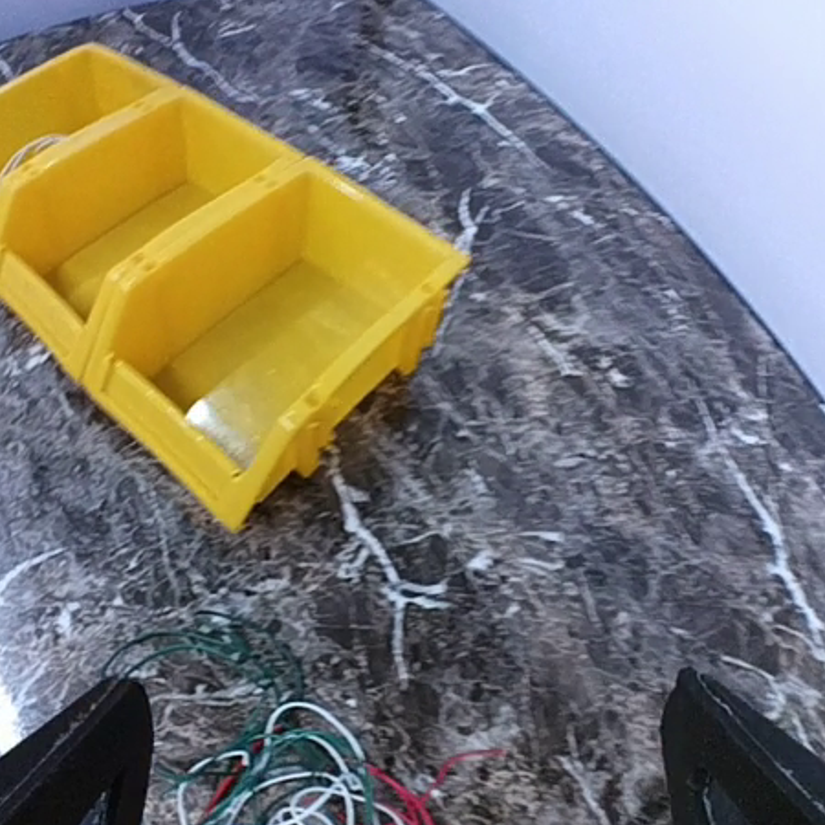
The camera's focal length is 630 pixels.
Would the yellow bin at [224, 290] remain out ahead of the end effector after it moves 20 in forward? no
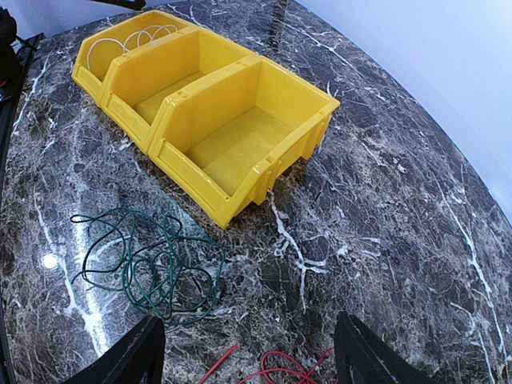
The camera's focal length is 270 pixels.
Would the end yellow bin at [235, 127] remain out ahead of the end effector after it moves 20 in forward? no
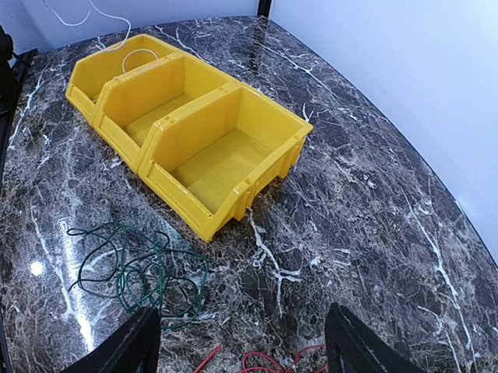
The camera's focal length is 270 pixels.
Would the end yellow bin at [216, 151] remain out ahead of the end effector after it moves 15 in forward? no
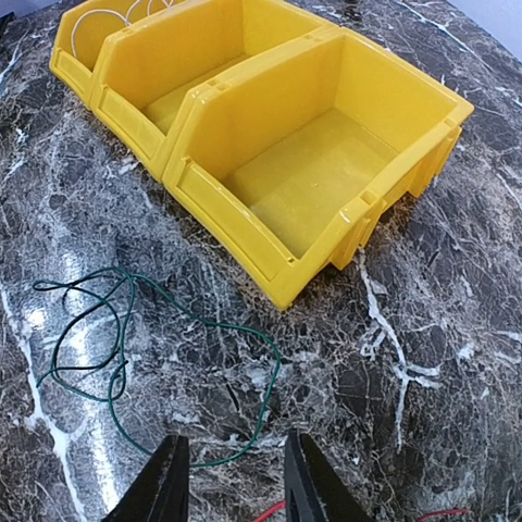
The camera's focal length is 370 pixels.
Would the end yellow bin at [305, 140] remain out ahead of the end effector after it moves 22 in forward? no
